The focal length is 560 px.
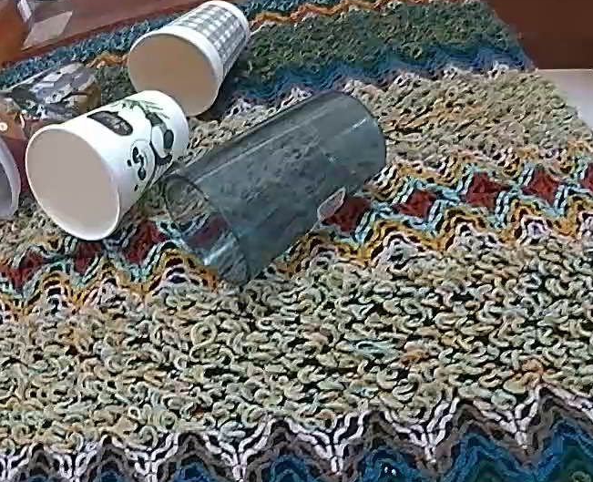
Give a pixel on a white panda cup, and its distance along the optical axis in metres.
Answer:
(108,158), 0.278 metres

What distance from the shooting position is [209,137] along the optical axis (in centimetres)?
37.6

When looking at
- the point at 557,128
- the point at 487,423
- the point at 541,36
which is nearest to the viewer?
the point at 487,423

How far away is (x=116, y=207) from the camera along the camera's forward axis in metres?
0.289

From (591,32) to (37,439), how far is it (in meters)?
1.717

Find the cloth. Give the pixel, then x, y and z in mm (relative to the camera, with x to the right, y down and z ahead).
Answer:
(291, 368), at (-2, 57, 249)

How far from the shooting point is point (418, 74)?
0.401 m

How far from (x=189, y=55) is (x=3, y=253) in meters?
0.179

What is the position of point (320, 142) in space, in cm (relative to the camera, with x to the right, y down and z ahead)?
(1.1, -4.9, 27.4)

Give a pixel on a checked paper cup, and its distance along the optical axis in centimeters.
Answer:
(190, 54), 36.3 centimeters

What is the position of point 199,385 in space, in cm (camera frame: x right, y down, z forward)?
(-4.5, 6.6, 25.2)

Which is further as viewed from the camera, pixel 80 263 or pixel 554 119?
pixel 554 119

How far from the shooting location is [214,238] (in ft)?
1.015

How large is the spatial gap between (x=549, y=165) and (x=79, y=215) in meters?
0.278

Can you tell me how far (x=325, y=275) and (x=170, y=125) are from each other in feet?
0.439

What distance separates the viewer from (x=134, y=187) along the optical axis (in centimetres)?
30.0

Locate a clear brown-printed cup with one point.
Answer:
(8, 131)

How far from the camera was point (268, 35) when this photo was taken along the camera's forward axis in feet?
1.537

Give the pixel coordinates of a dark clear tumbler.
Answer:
(281, 190)

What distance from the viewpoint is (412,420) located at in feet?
0.743

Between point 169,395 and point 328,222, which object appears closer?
point 169,395

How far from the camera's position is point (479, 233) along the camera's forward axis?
291 millimetres
